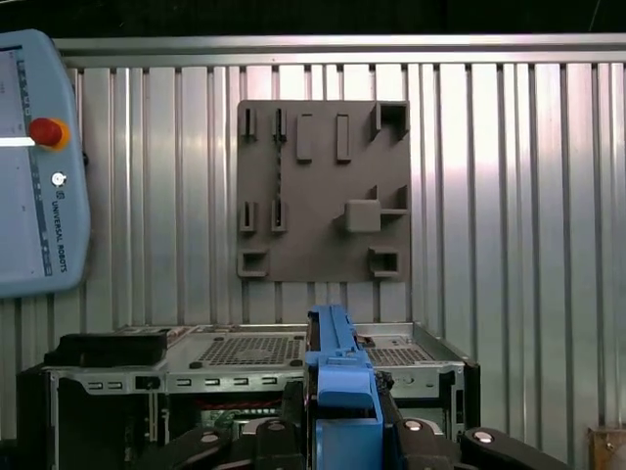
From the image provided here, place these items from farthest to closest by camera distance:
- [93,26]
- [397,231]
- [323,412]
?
[93,26] > [397,231] > [323,412]

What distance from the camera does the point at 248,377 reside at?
11.75 inches

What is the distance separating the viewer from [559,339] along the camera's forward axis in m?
0.47

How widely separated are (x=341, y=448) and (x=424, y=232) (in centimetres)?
38.2

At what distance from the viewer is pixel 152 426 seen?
439mm

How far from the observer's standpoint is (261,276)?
42.7 cm

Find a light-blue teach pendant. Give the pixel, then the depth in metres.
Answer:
(38,161), 0.427 metres

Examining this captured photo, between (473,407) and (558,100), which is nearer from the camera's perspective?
(473,407)

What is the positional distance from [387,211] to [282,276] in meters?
0.14

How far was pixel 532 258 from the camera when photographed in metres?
0.47

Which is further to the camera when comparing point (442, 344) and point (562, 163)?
point (562, 163)

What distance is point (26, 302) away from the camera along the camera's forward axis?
466 millimetres

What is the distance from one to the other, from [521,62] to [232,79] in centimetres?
35.8

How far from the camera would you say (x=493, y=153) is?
473 millimetres

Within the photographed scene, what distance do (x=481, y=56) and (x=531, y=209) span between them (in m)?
0.20

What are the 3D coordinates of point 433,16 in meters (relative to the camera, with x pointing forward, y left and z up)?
(1.301, -0.414, 0.760)

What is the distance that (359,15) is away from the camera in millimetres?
1298

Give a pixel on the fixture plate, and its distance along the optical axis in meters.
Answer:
(324,191), 0.461 meters

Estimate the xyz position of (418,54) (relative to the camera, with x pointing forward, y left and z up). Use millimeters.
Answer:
(473, -131, 228)
